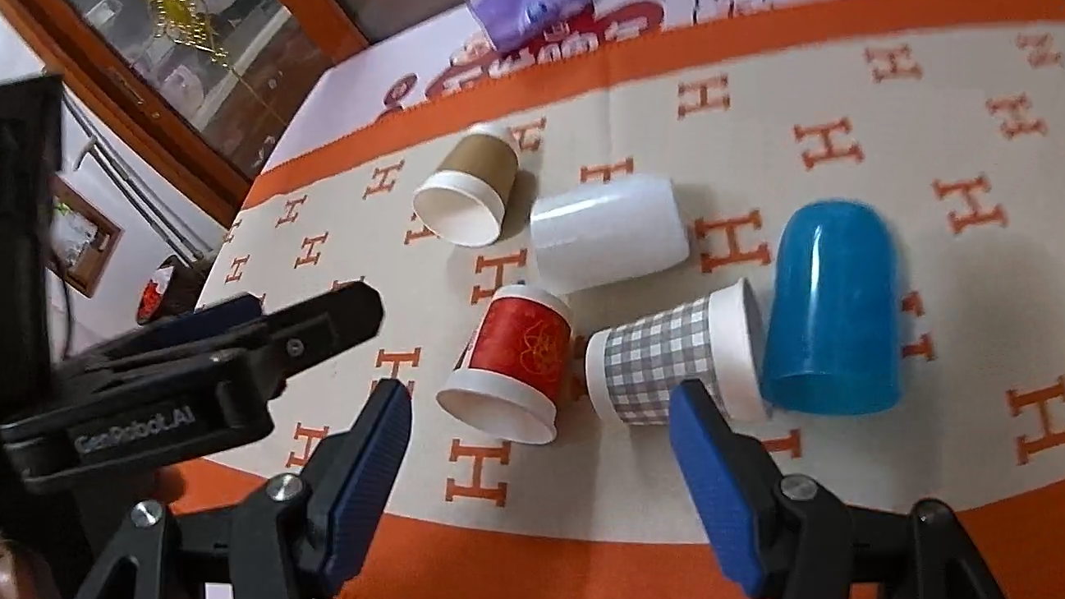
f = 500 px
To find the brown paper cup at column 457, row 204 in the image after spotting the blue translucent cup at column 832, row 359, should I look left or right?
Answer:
left
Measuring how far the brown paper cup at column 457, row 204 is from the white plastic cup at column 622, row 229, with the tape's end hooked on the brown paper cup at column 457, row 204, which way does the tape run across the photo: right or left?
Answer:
right
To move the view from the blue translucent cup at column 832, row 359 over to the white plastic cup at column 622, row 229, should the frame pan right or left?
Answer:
left
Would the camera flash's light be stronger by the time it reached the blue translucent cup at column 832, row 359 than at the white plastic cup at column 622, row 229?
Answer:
yes
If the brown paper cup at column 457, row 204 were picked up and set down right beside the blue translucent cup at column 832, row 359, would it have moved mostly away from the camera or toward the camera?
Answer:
toward the camera
